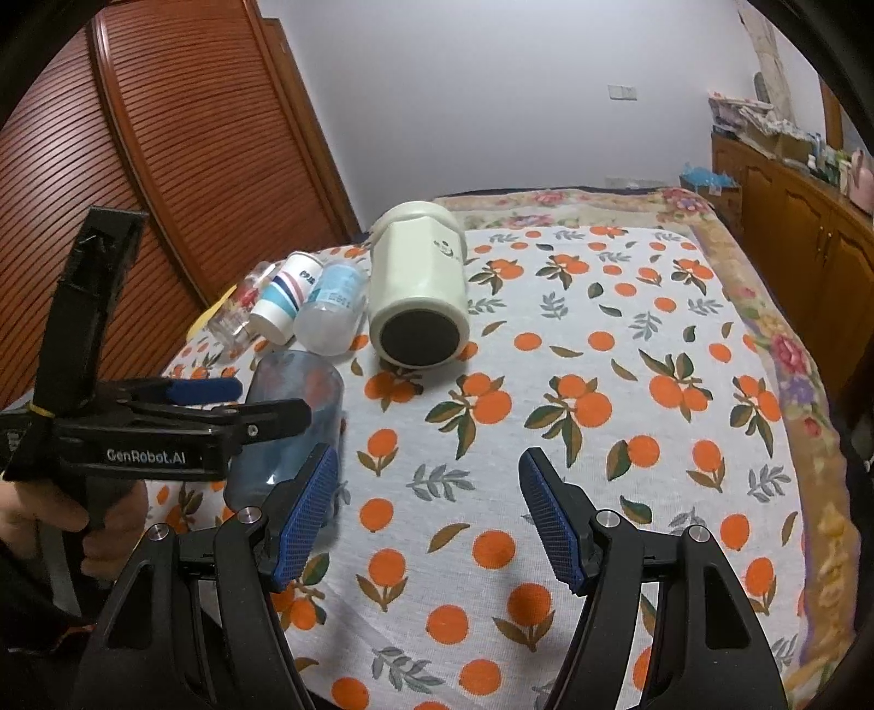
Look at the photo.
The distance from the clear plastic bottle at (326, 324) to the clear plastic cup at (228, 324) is 15 cm.
